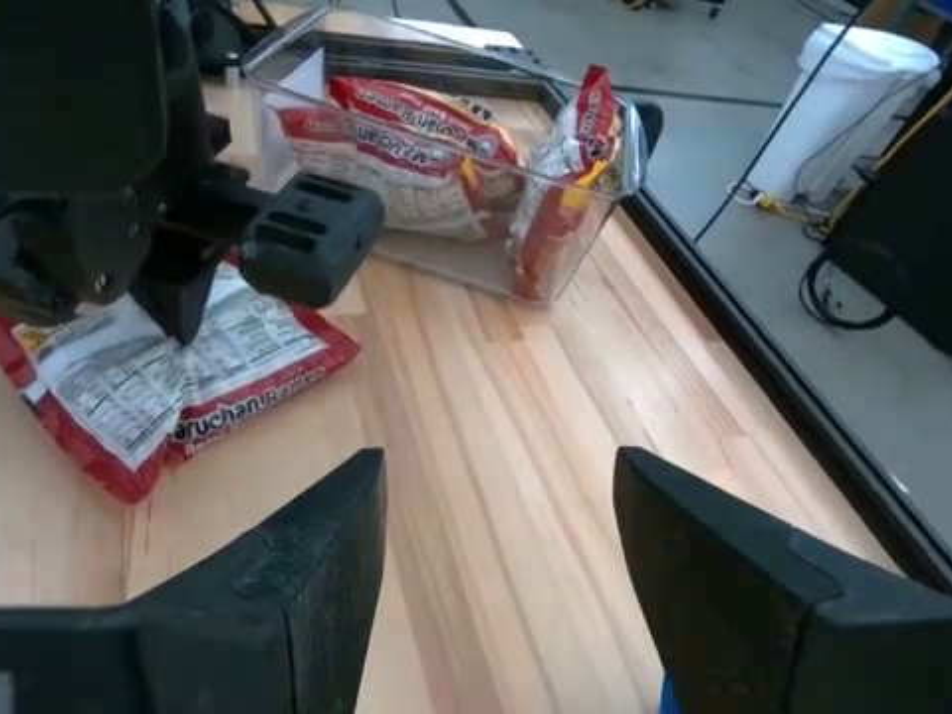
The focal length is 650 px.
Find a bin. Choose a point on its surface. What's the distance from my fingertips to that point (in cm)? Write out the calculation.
Where the fingertips would meet: at (511, 471), depth ≈ 10.9 cm
Bin: at (387, 56), depth ≈ 59.8 cm
Forward = object depth - fingertip depth = 59.8 - 10.9 = 48.9 cm
Right of the fingertips ≈ -6.8 cm
Down from the fingertips ≈ -30.2 cm
Total distance = sqrt(forward^2 + right^2 + down^2) = sqrt(48.9^2 + (-6.8)^2 + (-30.2)^2) = 57.9 cm
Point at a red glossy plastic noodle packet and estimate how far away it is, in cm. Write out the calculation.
Location: (556, 225)
Edges: (516, 296), (612, 93)
Span in pixels = sqrt((612 - 516)^2 + (296 - 93)^2) = 225 px
Real span ≈ 14.4 cm
Distance = focal length * real span / span in pixels = 650 * 14.4 / 225 = 41.6 cm
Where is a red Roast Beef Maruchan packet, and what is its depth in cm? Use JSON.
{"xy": [137, 397], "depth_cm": 27.8}
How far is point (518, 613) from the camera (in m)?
0.287
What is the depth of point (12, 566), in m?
0.251
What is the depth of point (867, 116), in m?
2.261
